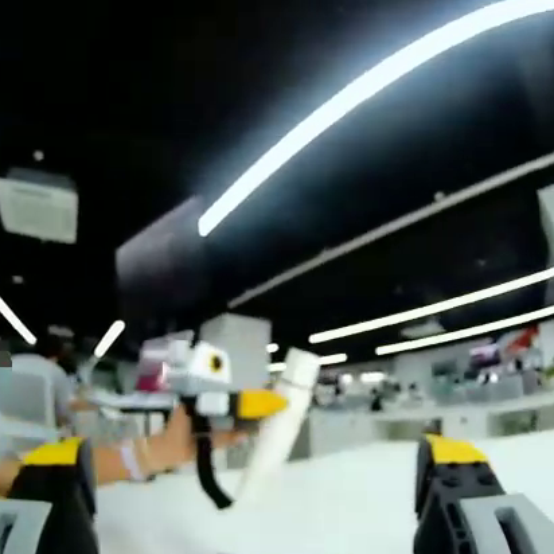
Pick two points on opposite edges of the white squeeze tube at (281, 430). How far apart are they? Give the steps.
Physical size ≈ 3.7 cm
Edges: (260, 423), (296, 436)
Size in the image = √((296 − 260)² + (436 − 423)²) = 38 px
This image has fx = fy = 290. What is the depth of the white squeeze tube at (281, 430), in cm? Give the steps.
Distance from the camera = focal length × physical size / size in the image = 290 × 3.7 / 38 = 28.2 cm
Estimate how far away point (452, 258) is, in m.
3.153
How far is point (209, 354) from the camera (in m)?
0.373
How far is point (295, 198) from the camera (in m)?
2.747
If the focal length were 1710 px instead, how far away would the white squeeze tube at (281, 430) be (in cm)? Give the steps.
Distance from the camera = focal length × physical size / size in the image = 1710 × 3.7 / 38 = 166.5 cm
